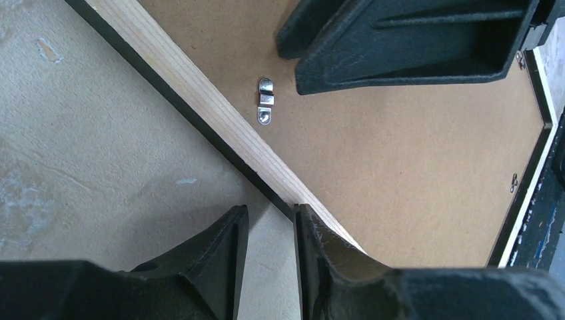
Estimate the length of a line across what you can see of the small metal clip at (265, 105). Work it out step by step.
True span ≈ 2.4 cm
Edges: (265, 124), (267, 78)
Span in the image = sqrt((267 - 265)^2 + (124 - 78)^2) = 46 px
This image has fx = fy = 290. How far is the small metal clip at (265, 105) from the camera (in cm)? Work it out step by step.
Distance = focal length * true span / span in the image = 290 * 2.4 / 46 = 15.1 cm
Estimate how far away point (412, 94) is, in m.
0.219
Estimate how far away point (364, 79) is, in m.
0.116
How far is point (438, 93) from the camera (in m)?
0.238
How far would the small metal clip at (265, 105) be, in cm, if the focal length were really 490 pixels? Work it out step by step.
Distance = focal length * true span / span in the image = 490 * 2.4 / 46 = 25.6 cm
